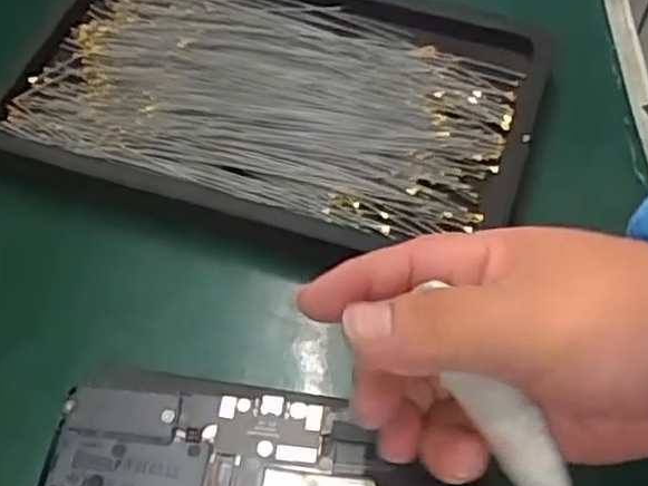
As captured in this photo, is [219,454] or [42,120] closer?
[219,454]

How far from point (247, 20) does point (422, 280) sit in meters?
0.224

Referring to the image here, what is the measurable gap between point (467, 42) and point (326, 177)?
0.112m

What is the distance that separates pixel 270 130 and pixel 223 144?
0.072 feet

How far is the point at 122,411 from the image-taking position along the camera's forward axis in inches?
10.61

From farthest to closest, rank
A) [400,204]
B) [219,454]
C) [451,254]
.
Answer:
[400,204], [219,454], [451,254]

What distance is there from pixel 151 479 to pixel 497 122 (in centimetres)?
22.0

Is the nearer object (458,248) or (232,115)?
(458,248)

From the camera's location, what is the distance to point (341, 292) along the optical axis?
223 millimetres

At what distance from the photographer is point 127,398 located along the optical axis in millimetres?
272

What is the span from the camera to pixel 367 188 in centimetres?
33.9

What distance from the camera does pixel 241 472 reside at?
0.258 m

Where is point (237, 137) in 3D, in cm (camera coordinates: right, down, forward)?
(-3.9, -4.7, 35.3)

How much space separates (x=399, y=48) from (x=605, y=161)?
113 mm

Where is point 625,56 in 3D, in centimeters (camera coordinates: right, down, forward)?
(15.3, -9.5, 39.6)

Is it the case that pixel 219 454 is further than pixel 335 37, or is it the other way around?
pixel 335 37

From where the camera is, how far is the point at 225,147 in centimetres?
35.2

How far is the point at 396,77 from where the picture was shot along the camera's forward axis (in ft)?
1.217

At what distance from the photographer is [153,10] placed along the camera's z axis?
40.2 centimetres

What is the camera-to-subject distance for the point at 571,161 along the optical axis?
359 millimetres

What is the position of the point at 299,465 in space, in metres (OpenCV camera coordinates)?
(-0.008, 0.076, 0.258)

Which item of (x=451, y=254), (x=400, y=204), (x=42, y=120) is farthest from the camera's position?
(x=42, y=120)

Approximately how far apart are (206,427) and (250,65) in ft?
0.600
